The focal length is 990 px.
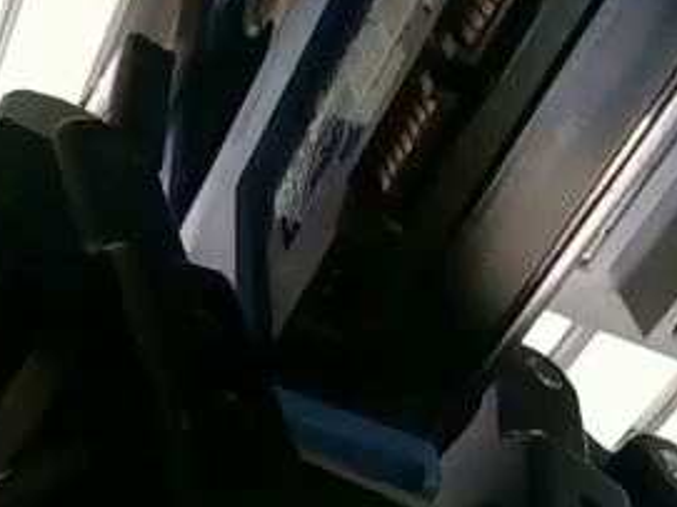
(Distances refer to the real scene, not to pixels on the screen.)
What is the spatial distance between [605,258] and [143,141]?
164mm

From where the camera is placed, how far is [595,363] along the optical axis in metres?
0.296

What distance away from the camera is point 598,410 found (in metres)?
0.306

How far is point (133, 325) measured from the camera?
8.9 centimetres

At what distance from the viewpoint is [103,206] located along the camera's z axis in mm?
107

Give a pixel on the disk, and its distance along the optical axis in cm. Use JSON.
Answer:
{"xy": [443, 36], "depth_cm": 7.8}

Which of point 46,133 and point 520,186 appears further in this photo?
point 46,133

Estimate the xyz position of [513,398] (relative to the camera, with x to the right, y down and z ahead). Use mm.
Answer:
(20, 17, 119)

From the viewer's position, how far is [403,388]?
0.095 meters

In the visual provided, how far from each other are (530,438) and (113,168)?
5.6 centimetres

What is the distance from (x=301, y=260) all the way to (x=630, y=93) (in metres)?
0.033

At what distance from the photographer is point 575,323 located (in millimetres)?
276

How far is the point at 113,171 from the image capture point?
11.4 cm

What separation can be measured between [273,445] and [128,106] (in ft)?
0.210

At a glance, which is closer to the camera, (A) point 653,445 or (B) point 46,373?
(B) point 46,373

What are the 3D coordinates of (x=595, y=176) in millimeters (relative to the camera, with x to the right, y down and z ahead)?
(20, -6, 82)

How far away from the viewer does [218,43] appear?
17.7 cm
